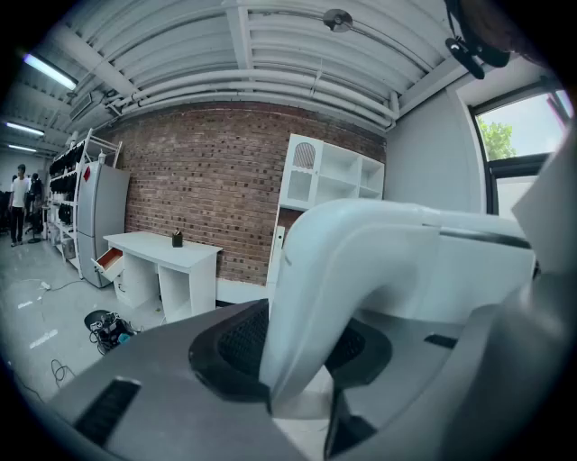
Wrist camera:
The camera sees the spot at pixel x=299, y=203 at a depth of 45.1 inches.
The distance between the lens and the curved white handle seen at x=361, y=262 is 2.1 inches.
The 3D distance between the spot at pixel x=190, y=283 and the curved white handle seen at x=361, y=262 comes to 45.5 inches.
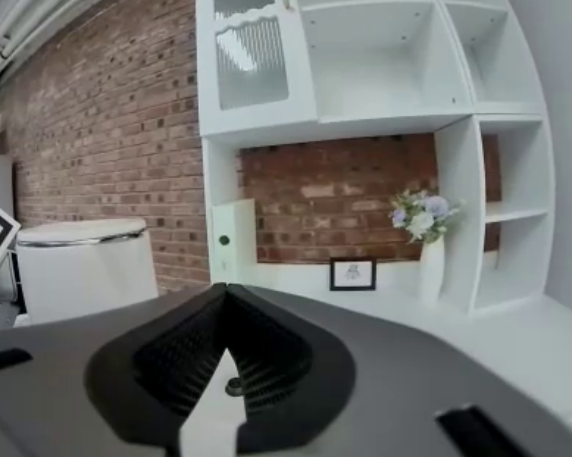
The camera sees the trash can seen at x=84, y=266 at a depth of 5.6 inches.
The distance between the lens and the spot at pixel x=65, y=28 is 28.4 inches.
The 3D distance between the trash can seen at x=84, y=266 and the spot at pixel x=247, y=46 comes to 23.8 inches.
